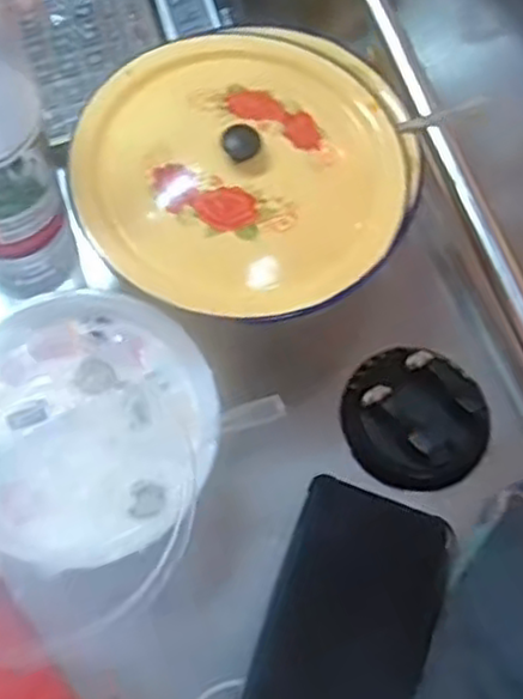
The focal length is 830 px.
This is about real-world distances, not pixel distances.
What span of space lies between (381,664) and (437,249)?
0.262 metres

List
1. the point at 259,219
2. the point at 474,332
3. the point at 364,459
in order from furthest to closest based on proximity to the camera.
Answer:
the point at 474,332 → the point at 364,459 → the point at 259,219

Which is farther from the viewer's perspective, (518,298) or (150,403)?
(518,298)

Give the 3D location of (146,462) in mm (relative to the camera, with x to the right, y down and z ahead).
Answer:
(-57, 56, 414)

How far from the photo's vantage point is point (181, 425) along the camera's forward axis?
0.422 metres

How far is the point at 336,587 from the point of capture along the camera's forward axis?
1.424 ft

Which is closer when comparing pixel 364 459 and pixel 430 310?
pixel 364 459

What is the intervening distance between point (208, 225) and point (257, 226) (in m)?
0.025

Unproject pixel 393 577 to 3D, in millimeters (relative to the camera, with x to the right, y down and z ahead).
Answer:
(68, 118, 438)

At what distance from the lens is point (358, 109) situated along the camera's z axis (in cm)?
45.0

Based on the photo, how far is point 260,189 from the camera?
1.363 feet

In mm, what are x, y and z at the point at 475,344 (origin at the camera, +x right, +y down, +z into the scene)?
(136, -4, 535)

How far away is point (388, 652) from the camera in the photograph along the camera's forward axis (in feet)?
1.388

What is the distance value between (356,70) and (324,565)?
269mm

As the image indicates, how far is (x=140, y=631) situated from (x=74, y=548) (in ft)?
0.227

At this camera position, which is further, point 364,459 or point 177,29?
point 177,29

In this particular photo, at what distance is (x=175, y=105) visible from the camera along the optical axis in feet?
1.420

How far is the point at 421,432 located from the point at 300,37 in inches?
9.12

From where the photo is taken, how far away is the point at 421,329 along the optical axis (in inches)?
21.75

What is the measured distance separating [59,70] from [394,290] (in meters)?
0.264

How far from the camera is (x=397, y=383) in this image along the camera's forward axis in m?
0.467

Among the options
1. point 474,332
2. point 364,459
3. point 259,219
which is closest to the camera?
point 259,219

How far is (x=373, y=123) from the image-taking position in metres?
0.447
